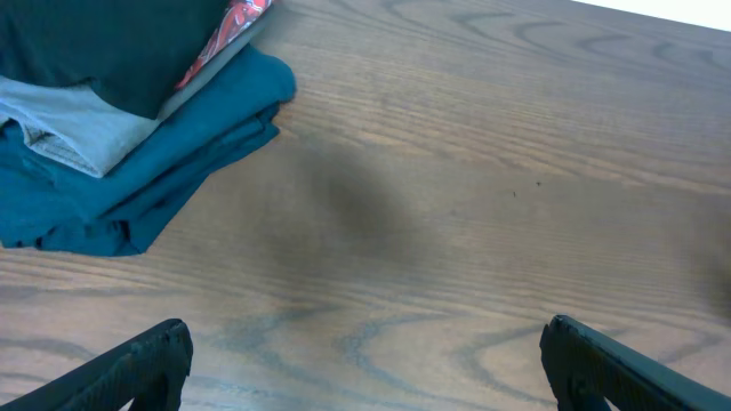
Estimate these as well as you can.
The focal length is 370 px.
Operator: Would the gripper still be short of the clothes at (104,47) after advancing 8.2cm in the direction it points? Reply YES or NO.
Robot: YES
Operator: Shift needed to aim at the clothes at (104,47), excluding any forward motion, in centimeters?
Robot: left by 17.6cm, then up by 5.9cm
